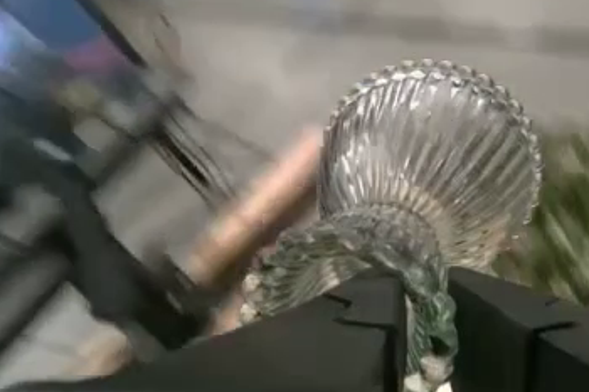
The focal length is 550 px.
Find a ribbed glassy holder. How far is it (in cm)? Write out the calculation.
Position in the image: (431, 157)
Edge pixels: (318, 175), (490, 265)
Size in the image = sqrt((490 - 318)^2 + (265 - 175)^2) = 194 px
True size: about 5.1 cm
Depth = focal length * true size / size in the image = 550 * 5.1 / 194 = 14.5 cm
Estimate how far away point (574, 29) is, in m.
2.606
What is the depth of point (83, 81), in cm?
101.5
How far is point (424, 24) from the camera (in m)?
3.246
